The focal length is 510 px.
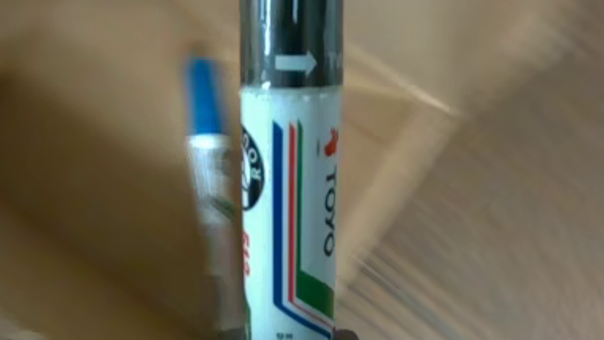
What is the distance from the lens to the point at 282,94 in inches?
2.64

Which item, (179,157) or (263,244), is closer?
(263,244)

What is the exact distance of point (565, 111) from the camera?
25.9 centimetres

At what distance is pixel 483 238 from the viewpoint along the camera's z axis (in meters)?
0.26

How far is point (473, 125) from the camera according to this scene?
0.851 ft

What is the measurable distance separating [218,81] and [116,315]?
0.12m

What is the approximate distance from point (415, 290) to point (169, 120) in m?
0.15

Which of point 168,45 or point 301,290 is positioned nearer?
point 301,290

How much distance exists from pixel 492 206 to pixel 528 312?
0.05 metres

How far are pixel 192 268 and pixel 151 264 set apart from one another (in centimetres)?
2.1

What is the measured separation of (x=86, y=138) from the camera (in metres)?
0.26

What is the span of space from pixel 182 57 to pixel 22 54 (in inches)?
3.31

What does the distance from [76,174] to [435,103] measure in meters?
0.19

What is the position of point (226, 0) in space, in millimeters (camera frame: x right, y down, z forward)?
(-39, -87, 263)

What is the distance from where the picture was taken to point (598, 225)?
0.26 meters

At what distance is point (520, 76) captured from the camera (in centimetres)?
26.0

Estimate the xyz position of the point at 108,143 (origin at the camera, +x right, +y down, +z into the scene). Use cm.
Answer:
(-10.0, -1.4, 26.1)

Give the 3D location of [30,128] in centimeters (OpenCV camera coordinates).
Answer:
(-14.1, -2.1, 26.3)

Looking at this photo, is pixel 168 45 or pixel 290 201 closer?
pixel 290 201

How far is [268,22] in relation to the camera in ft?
0.22

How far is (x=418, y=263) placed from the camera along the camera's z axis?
0.26 m
